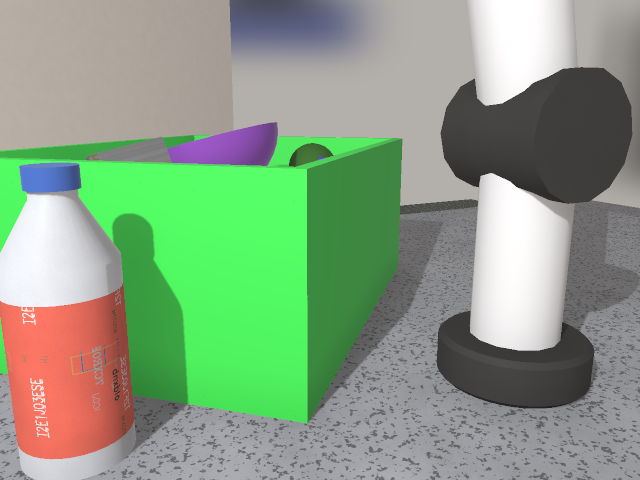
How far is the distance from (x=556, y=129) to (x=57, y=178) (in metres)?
0.294

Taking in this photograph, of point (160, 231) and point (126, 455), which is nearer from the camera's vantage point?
point (126, 455)

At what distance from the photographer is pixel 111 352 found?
31.7 cm

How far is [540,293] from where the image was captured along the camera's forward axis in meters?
0.395

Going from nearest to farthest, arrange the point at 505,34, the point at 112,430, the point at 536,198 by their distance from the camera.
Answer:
the point at 112,430 < the point at 505,34 < the point at 536,198

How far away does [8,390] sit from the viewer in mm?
417

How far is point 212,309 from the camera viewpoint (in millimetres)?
376

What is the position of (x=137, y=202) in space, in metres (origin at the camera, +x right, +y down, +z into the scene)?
(-0.122, -0.025, 0.374)

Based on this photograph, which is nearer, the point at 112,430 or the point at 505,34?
the point at 112,430

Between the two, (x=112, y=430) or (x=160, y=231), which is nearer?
(x=112, y=430)

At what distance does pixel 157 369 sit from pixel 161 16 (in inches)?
182.30

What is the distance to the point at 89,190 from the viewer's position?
1.256 ft

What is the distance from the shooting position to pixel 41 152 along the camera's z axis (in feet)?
1.682

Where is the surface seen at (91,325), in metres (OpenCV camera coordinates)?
(-0.124, 0.047, 0.304)

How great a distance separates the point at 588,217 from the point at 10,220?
1024mm

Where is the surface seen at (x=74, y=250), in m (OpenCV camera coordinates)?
(-0.130, 0.006, 0.296)

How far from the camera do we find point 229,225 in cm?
35.8

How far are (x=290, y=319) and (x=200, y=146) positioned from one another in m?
0.236

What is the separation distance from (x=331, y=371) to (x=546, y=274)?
17.3 centimetres

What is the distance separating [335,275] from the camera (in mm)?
421

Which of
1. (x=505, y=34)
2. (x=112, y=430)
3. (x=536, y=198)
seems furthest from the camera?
(x=536, y=198)

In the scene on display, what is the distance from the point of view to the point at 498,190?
0.392m

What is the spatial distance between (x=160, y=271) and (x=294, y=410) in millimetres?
131
